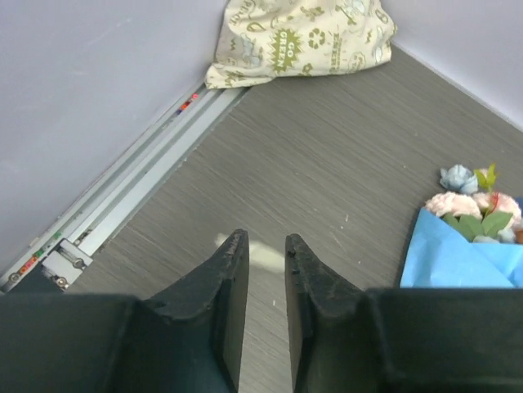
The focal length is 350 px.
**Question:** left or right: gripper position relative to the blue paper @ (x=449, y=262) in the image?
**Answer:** left

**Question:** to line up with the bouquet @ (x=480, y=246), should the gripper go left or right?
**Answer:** right

